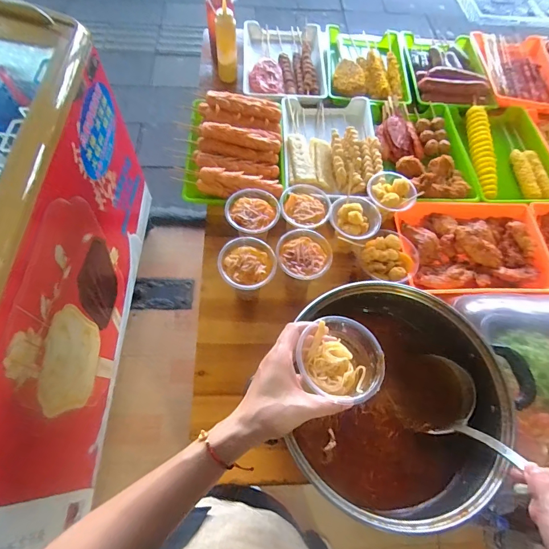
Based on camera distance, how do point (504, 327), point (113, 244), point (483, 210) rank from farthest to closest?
point (113, 244), point (483, 210), point (504, 327)

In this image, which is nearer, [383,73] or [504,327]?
[504,327]

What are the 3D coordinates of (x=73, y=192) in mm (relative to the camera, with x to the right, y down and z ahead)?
(-512, -209, 923)

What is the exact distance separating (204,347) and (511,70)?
1174 millimetres

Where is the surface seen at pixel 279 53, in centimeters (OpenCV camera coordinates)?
(1.4, -62.5, 102.7)

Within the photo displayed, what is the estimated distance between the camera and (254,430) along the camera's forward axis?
338 millimetres

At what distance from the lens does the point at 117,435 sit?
4.027 ft

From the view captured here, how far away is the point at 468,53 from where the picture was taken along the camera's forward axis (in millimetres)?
1059

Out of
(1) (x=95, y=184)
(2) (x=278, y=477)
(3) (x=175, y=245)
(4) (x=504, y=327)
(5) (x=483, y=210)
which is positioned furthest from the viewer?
(3) (x=175, y=245)

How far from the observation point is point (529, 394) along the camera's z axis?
0.48 metres

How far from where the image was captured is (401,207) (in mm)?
707

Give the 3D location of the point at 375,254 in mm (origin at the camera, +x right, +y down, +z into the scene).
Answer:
(188, -38, 674)

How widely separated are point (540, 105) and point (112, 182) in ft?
4.13

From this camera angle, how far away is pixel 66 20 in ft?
3.00

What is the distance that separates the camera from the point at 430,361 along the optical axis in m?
0.57

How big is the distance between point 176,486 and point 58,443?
0.80m

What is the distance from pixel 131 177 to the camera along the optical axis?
1.35 m

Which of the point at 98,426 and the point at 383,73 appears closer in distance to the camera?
the point at 383,73

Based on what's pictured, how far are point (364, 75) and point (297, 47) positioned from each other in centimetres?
23.3

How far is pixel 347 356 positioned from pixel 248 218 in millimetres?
332

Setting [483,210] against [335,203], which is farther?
[483,210]

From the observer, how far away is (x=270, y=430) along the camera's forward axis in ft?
1.13

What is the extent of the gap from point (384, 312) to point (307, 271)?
146 mm
